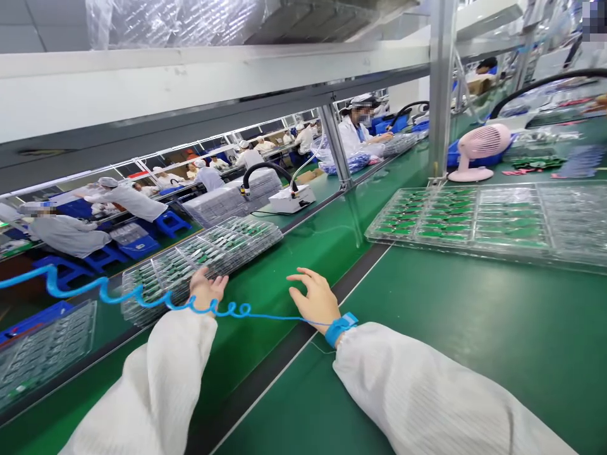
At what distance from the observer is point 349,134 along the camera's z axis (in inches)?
74.00

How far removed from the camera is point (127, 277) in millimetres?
623

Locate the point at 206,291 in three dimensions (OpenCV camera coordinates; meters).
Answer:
(-0.188, 0.167, 0.364)

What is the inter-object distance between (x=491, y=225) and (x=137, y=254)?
4.077m

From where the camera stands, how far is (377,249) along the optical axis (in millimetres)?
535

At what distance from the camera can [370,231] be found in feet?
1.810

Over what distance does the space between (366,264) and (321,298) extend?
0.602 feet

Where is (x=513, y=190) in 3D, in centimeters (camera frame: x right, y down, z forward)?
(54.0, -12.7, 58.9)

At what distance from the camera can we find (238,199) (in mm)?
2046

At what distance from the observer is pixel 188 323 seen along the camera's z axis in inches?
11.20

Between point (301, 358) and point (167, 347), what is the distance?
20.6 cm

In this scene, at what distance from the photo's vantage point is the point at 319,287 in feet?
1.211

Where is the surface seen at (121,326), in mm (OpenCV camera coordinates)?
(-506, 368, 492)

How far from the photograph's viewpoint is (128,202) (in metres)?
3.003

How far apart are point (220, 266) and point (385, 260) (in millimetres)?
443

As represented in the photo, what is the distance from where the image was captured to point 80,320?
0.563 meters
